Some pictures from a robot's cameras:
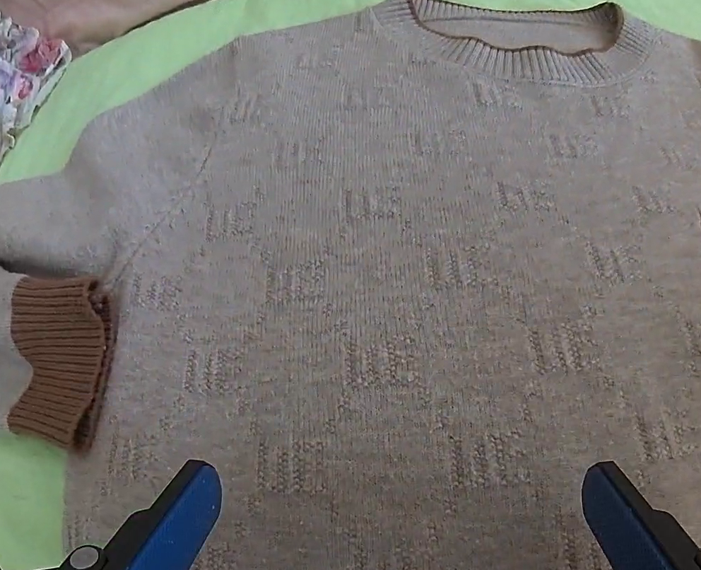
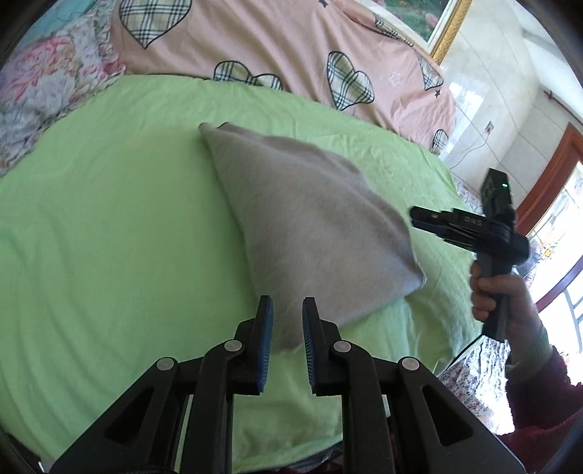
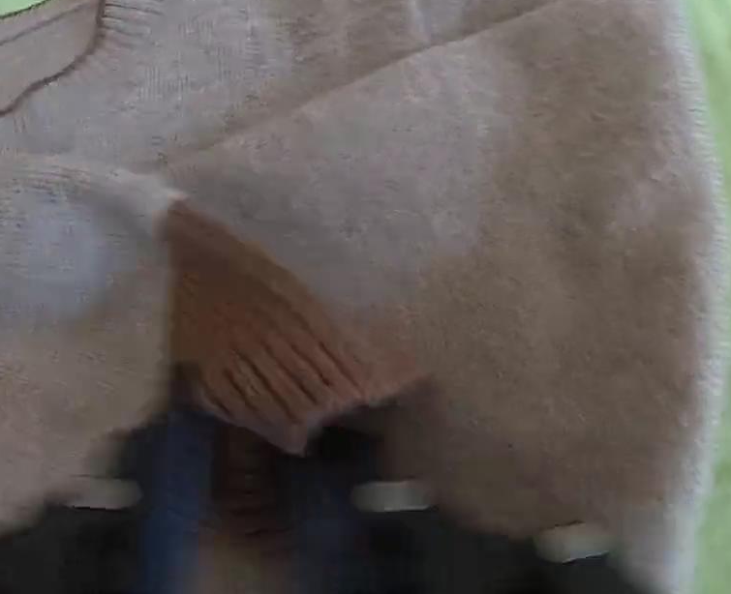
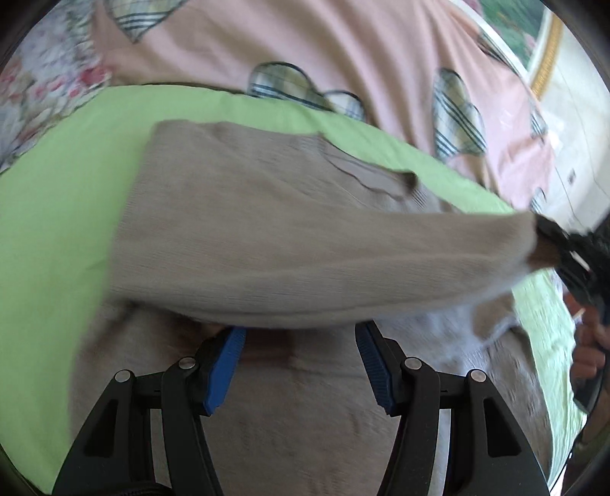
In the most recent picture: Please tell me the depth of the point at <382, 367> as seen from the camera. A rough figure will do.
3 inches
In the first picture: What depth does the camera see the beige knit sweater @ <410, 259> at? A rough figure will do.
7 inches
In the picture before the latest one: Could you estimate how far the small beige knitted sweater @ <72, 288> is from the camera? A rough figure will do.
6 inches
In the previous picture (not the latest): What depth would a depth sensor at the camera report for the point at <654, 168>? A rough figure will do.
4 inches
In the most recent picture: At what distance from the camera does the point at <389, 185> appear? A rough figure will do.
11 inches
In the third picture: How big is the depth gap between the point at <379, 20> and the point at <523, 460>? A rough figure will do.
2 inches
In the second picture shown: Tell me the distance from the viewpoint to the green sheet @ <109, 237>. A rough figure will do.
7 inches
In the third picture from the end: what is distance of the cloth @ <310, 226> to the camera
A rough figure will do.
9 inches
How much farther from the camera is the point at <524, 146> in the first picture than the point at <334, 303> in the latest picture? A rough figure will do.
4 inches
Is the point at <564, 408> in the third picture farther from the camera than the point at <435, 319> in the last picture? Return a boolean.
false
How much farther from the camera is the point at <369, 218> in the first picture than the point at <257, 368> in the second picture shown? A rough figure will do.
5 inches
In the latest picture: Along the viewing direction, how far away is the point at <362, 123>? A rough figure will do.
14 inches
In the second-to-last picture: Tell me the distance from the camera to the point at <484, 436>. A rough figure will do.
4 inches
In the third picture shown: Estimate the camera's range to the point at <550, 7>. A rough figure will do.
5 inches
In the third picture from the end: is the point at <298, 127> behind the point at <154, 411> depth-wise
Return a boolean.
true
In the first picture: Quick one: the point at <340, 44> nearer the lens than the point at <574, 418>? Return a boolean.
false
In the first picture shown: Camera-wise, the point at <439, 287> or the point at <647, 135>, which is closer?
the point at <439, 287>
